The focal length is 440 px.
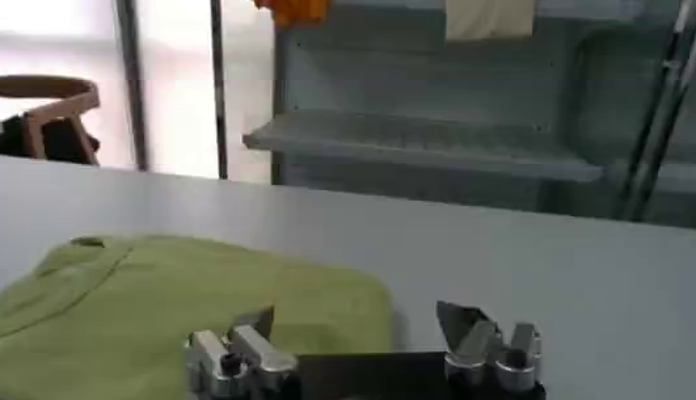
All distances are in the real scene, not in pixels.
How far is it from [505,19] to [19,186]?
0.953 m

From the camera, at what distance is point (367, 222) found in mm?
501

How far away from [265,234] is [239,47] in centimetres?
137.5

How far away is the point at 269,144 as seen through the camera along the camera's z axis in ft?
3.731

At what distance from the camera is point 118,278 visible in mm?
299

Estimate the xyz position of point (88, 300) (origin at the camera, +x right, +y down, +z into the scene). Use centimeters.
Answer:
(-17.0, 6.6, 27.9)

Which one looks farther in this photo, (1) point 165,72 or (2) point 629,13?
(1) point 165,72

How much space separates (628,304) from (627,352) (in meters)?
0.074

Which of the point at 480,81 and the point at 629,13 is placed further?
the point at 480,81

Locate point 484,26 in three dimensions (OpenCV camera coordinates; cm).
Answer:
(30.2, -38.2, 98.3)

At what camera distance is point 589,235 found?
507 mm

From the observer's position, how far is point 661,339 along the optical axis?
1.062 ft

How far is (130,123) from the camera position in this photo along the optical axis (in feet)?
6.057

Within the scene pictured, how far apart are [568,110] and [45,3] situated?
2006mm

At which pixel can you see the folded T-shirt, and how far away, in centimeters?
[146, 323], 27.0 centimeters

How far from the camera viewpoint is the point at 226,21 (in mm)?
1631

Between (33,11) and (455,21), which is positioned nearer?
(455,21)

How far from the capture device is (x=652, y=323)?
34.4 cm
